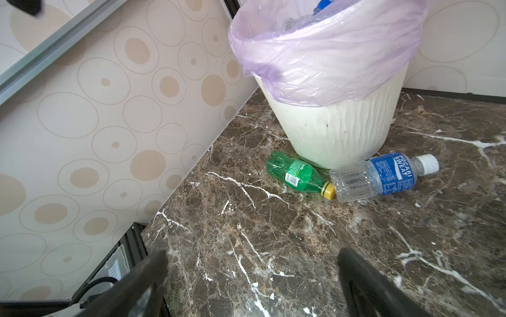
### Horizontal alignment with the green yellow-capped bottle at (x=298, y=172) requires moving which way, left or right? Tell me briefly.
right

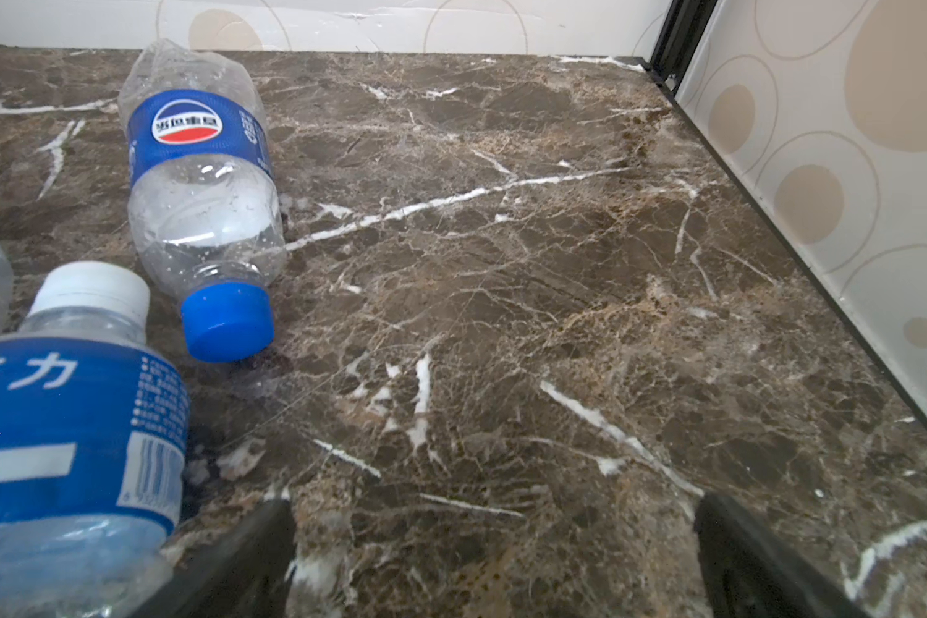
### Horizontal alignment with the blue-labelled bottle at (x=31, y=439) requires moving which way, left or right? Tell me briefly.
left

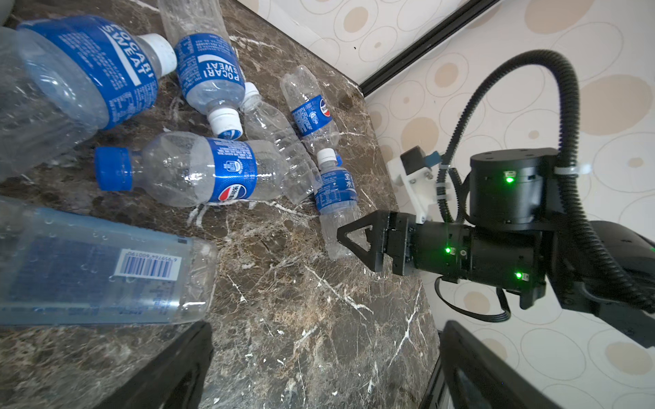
### Horizontal alignment with the Pepsi-labelled bottle at (x=198, y=173) requires moving which way, left or right? Tell me briefly.
left

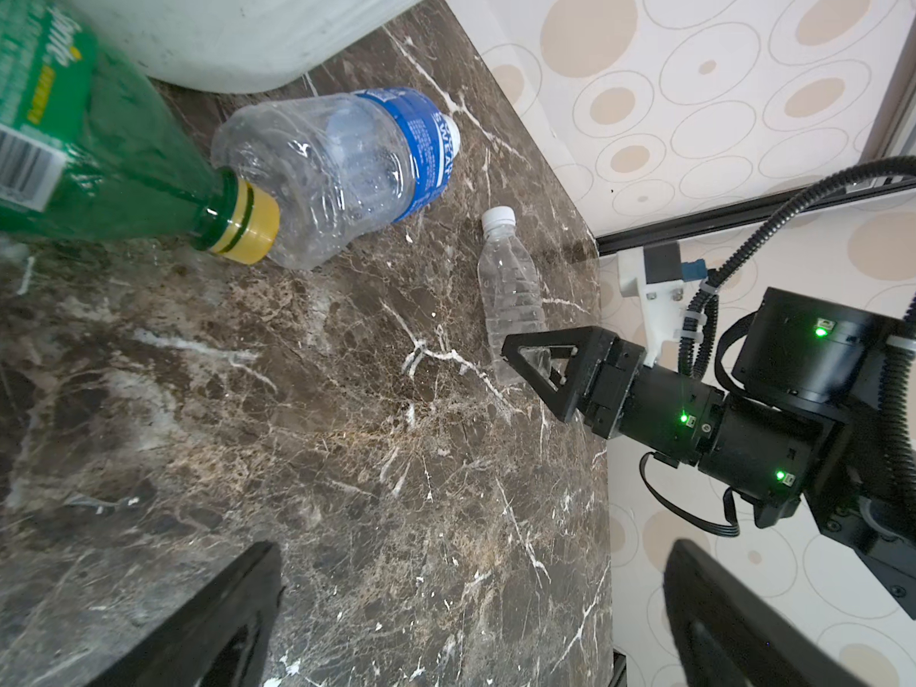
### Horizontal alignment with the green bottle requires moving which way, left or right? Tell me briefly.
left

